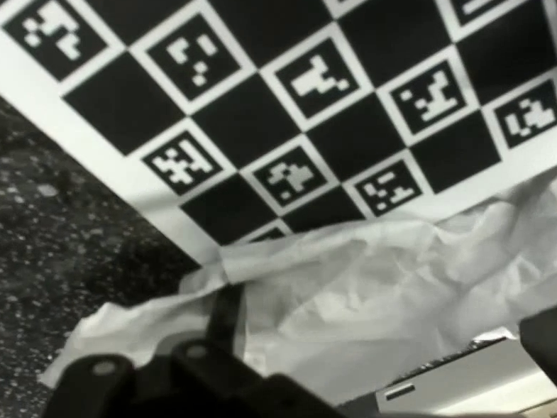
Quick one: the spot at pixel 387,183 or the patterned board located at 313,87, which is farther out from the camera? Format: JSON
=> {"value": "spot at pixel 387,183"}
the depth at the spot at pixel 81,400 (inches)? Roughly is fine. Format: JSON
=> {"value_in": 4}
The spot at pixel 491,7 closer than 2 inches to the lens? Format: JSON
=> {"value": false}
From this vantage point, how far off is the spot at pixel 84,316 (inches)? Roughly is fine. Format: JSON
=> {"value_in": 8}
